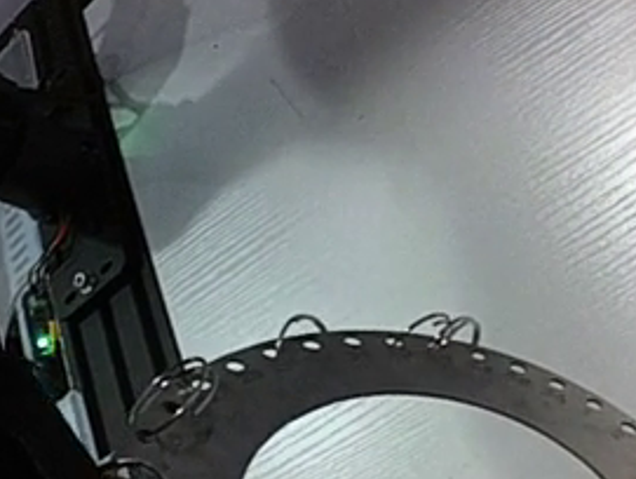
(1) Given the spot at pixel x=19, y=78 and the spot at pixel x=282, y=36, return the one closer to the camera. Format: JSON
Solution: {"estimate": "spot at pixel x=282, y=36"}
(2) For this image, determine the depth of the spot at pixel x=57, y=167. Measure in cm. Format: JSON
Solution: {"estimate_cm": 48.1}
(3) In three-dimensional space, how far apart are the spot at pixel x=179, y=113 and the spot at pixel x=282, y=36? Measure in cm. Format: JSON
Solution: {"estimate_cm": 8.4}
